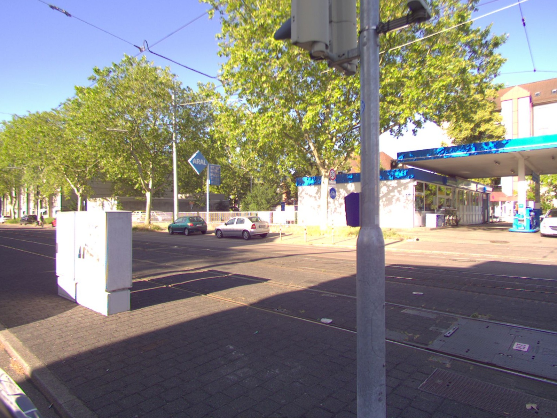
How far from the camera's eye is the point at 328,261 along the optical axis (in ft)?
33.0

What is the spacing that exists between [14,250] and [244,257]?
10095 millimetres

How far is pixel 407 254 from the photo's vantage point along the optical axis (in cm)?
1291

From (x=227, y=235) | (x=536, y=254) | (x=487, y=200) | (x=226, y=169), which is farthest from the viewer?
(x=226, y=169)

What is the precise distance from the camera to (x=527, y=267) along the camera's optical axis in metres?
8.89

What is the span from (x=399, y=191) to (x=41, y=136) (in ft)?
120

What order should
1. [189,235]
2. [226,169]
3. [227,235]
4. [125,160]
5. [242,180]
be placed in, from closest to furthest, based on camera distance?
1. [227,235]
2. [189,235]
3. [125,160]
4. [226,169]
5. [242,180]

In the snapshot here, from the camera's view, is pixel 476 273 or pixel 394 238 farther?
pixel 394 238

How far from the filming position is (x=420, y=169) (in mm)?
26100

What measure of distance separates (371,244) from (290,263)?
8.42 meters

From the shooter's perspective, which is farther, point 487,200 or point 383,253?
point 487,200

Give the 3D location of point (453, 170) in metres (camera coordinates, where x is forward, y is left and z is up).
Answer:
(27.72, -13.91, 3.00)

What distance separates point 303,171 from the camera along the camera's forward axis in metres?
60.7

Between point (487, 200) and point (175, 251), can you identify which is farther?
point (487, 200)

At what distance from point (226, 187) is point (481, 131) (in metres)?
37.2

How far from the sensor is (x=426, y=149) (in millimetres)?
21948

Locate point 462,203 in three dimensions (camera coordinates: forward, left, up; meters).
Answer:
(32.30, -17.11, 0.48)

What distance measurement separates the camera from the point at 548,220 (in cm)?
1776

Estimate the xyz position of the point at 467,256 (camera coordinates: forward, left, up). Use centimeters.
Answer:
(1213, -658, -163)

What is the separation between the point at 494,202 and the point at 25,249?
55.2 m

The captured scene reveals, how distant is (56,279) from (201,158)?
79.8ft

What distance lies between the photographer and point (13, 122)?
1972 inches

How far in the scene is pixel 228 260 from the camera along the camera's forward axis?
10333mm
